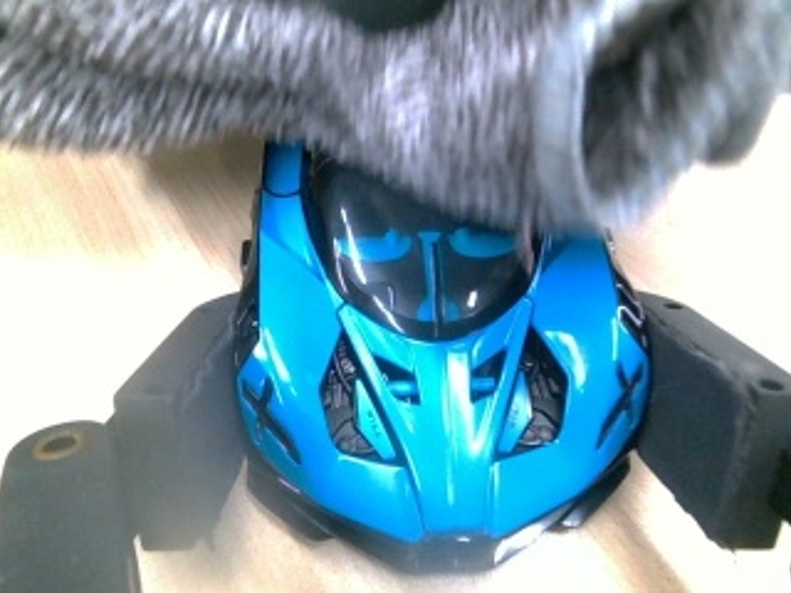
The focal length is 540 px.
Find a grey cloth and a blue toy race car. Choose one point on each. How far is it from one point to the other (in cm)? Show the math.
Grey cloth: at (532, 109), depth ≈ 6.3 cm
Blue toy race car: at (441, 339), depth ≈ 7.4 cm
Difference across the image ≈ 3.0 cm
Depth difference = 7.4 − 6.3 = 1.1 cm
Distance = √(difference across the image² + depth difference²) = √(3.0² + 1.1²) = 3.2 cm
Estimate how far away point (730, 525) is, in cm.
6.5
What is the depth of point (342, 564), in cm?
9.1
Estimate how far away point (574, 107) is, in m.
0.06
